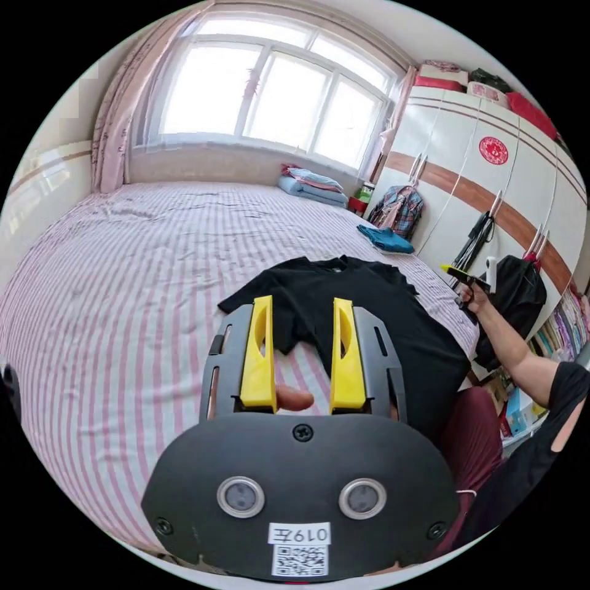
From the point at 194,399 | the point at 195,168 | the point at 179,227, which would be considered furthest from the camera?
the point at 195,168

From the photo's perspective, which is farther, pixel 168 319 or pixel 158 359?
pixel 168 319

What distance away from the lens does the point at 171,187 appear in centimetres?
109.2

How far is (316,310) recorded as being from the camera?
459 millimetres

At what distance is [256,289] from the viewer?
1.538 ft

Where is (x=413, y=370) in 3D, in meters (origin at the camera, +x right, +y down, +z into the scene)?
(0.318, 0.197, 0.391)

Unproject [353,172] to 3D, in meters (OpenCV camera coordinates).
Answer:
(0.912, -2.071, 2.303)

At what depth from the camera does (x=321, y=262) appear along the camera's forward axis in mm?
676

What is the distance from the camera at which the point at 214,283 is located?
470 mm

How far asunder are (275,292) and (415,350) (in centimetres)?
45.7

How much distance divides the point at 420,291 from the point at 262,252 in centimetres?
80.2

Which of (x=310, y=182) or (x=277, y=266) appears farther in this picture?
(x=310, y=182)

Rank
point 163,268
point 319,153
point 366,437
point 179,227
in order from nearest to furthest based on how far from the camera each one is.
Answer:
point 366,437, point 163,268, point 179,227, point 319,153

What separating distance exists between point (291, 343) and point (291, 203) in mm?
1257

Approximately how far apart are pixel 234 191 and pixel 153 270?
1.16 meters

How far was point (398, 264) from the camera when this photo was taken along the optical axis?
3.128ft

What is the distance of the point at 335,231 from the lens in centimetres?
105.0

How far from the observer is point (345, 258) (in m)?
0.75

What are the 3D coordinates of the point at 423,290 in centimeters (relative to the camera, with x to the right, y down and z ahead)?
(67.5, -4.8, 79.1)

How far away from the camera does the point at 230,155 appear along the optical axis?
1.43m

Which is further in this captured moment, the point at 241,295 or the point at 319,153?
the point at 319,153

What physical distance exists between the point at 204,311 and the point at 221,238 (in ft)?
1.31

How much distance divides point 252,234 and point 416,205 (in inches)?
75.66
